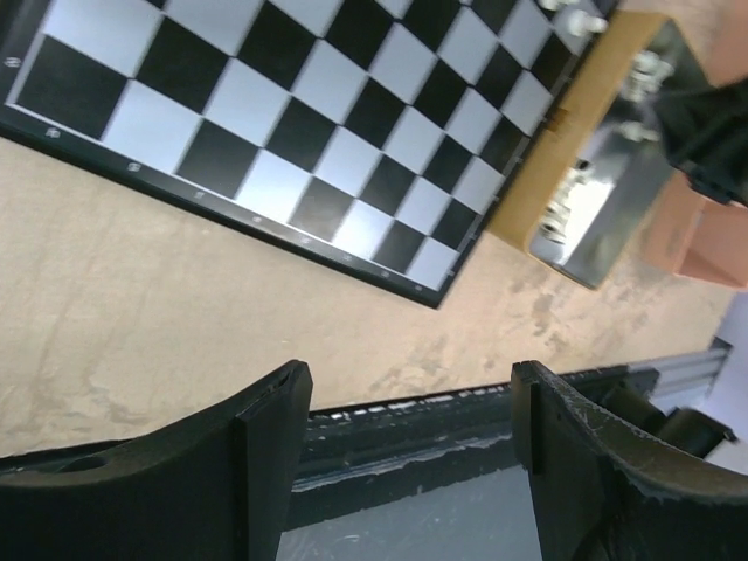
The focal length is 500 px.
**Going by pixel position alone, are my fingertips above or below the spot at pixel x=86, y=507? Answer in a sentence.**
The fingertips appear above the spot at pixel x=86, y=507 in the photo.

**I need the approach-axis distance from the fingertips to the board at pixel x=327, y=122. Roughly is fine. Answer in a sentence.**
The forward distance from the fingertips along the gripper's axis to the board at pixel x=327, y=122 is 17 centimeters.

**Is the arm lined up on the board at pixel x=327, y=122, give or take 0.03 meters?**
no

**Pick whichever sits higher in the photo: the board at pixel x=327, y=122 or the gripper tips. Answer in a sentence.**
The board at pixel x=327, y=122 is higher in the photo.

